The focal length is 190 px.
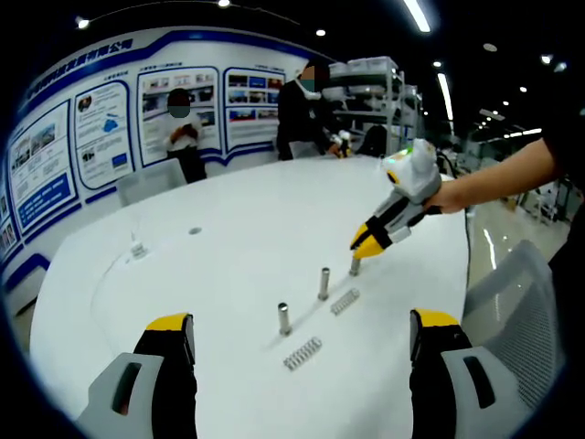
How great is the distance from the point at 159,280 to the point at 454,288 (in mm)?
580

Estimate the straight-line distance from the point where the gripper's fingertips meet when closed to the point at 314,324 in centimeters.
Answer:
15.5

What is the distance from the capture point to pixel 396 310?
9.93 inches

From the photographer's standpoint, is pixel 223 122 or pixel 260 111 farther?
pixel 260 111

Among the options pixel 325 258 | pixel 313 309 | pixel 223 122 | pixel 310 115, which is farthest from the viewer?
pixel 223 122

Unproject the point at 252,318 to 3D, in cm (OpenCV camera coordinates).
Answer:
(-6.6, 13.7, 25.2)

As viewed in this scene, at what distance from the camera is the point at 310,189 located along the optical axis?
75.7 centimetres

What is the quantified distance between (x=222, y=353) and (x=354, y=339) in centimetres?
17.4

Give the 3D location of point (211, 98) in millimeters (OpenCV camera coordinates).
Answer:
(-979, -1425, 1691)

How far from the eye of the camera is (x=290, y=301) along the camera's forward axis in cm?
28.4

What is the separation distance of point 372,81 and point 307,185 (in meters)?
2.38

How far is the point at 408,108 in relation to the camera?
2588mm

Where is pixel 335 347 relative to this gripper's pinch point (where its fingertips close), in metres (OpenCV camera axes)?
(0.045, 0.100, 0.095)

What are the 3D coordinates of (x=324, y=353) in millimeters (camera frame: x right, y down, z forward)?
(34, 163, 203)

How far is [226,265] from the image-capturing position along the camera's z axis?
1.169 ft

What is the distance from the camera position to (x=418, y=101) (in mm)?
2557

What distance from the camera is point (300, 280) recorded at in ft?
1.07

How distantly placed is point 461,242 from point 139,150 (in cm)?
239.7

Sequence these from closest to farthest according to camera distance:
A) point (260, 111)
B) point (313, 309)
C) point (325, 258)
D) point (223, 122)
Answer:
point (313, 309) < point (325, 258) < point (223, 122) < point (260, 111)

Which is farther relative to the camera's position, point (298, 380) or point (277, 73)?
point (277, 73)

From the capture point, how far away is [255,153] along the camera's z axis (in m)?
2.40

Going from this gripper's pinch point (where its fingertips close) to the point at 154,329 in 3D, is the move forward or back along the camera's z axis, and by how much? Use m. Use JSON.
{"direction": "back", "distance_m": 0.048}

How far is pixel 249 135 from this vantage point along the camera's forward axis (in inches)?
88.06

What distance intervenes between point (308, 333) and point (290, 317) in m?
0.04

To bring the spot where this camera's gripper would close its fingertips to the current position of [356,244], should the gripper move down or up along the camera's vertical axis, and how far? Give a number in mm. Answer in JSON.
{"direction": "up", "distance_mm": 24}

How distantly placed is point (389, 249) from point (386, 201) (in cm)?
14.2
